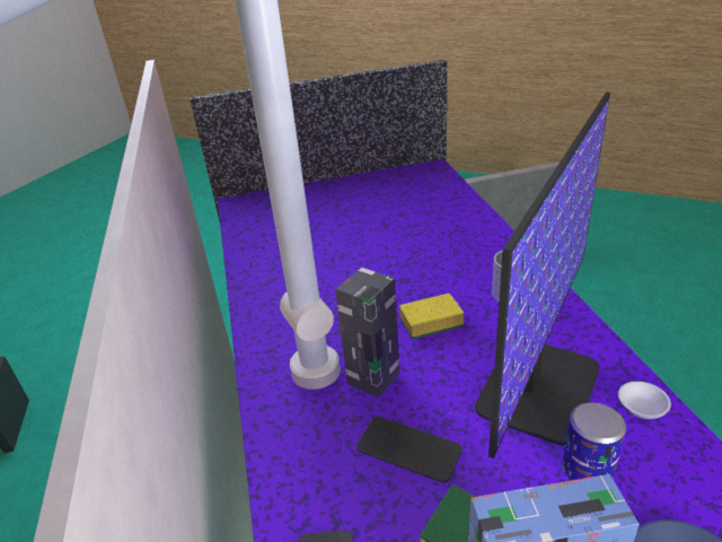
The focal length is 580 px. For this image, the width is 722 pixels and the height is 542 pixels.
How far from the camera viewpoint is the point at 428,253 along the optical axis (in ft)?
4.662

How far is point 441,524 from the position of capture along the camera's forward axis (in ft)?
2.598

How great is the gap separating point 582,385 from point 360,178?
3.306 ft

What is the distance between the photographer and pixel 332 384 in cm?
107.5

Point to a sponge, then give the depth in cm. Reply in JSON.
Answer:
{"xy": [431, 316], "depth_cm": 115.9}

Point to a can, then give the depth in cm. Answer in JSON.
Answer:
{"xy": [592, 442], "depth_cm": 79.9}

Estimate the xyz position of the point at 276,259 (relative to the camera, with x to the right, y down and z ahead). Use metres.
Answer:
(-0.210, -0.030, 1.453)

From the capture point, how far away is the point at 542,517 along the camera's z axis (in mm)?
611

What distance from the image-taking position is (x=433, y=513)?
2.650 feet

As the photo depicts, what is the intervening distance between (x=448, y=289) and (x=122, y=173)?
28.01 inches

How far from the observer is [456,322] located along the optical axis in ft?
3.838

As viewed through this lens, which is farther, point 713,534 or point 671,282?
point 671,282

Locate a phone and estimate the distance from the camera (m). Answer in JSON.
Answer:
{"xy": [410, 448], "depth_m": 0.931}

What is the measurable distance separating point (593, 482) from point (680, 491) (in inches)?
11.83

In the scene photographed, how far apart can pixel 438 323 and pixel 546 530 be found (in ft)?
1.911

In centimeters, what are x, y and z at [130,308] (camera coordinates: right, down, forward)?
(-28.3, 4.6, 71.1)

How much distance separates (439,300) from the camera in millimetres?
1200

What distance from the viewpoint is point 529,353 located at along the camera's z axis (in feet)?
2.745

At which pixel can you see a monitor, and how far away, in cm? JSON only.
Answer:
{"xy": [539, 299], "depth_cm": 81.0}

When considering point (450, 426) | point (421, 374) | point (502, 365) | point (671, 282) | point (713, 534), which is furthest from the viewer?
point (671, 282)

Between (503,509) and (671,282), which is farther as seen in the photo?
(671,282)
